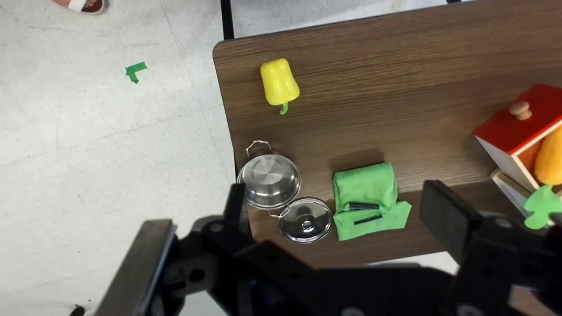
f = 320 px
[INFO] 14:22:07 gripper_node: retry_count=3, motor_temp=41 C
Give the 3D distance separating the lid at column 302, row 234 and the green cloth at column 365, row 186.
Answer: 14.9 centimeters
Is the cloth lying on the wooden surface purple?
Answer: No, the cloth on the wooden surface is green.
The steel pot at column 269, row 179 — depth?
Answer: 54.2 centimeters
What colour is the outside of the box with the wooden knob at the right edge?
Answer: Red
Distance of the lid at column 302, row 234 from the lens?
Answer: 59.8 centimeters
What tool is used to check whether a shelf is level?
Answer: A spirit level
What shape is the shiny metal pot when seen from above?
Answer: Round
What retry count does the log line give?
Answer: The log line gives a retry count of 3.
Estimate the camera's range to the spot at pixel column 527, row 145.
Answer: 42.7 centimeters
